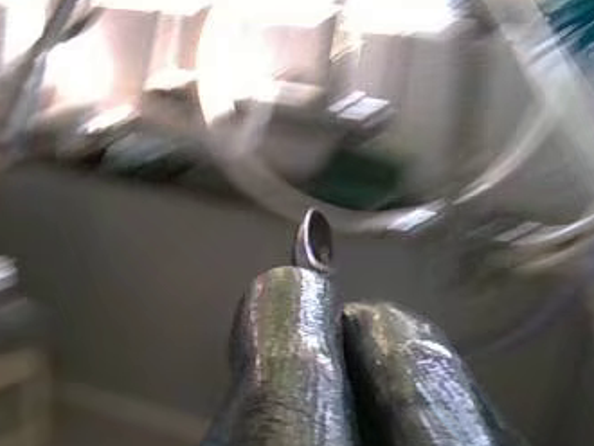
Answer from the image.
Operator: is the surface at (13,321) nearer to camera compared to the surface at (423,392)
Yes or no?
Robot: no
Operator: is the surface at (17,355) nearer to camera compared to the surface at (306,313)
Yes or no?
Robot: no
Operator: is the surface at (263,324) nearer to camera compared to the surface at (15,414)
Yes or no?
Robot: yes
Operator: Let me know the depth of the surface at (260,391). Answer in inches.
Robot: 2.5
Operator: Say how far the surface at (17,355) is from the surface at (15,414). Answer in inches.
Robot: 2.2
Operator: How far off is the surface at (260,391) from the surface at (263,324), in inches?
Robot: 0.6
